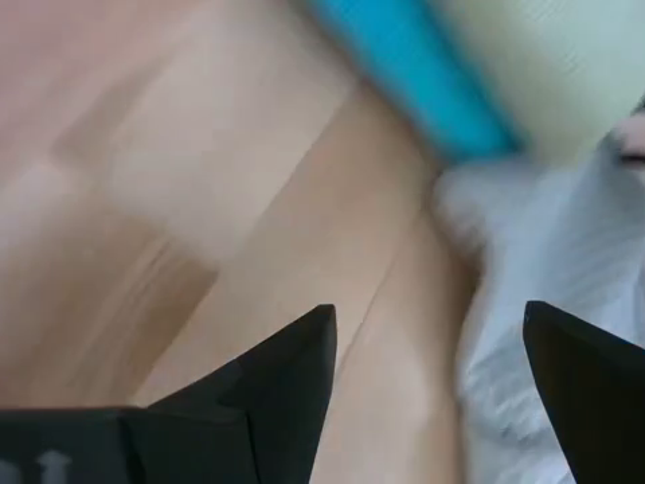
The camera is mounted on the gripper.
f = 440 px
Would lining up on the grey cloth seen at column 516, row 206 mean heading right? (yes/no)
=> Yes
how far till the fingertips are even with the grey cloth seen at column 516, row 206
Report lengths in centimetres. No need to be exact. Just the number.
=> 5
